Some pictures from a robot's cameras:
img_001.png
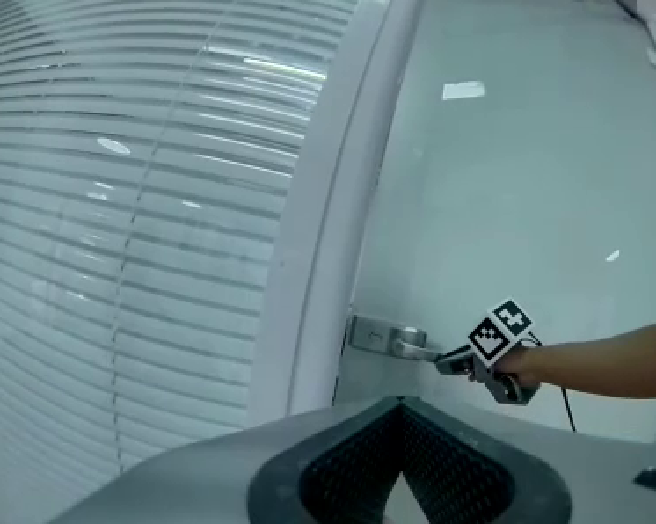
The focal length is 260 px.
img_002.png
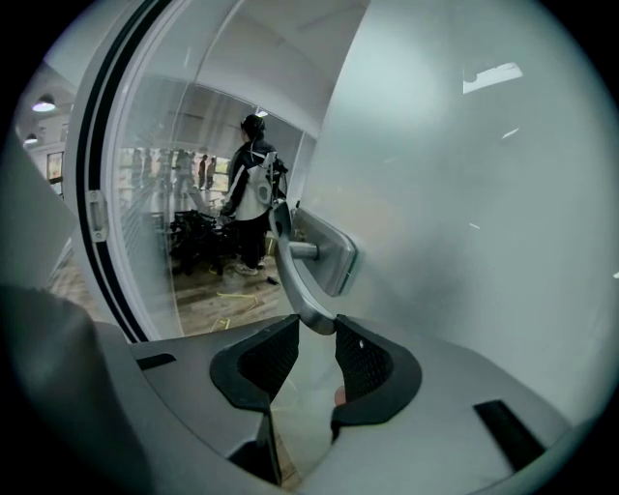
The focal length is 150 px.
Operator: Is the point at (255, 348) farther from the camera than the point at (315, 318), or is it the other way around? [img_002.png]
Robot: The point at (315, 318)
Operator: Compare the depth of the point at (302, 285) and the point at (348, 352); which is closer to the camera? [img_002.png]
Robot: The point at (348, 352)
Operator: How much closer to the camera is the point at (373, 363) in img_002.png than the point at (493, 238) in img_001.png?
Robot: 580mm
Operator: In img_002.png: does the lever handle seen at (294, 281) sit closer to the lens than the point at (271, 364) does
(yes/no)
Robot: No
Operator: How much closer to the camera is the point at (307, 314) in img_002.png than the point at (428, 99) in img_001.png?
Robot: 689mm
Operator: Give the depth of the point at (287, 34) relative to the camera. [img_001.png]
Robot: Approx. 251mm
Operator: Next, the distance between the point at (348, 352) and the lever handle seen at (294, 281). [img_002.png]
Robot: Approx. 62mm
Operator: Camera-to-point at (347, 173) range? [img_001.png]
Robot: Approx. 230mm
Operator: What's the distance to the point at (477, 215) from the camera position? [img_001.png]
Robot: Approx. 655mm
